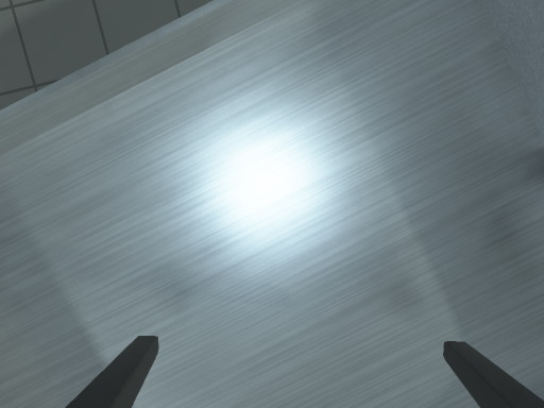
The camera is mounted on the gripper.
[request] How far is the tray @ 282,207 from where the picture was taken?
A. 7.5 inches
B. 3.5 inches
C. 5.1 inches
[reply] A.
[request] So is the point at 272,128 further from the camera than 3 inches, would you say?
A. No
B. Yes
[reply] B.
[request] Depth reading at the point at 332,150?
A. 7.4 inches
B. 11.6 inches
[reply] A.
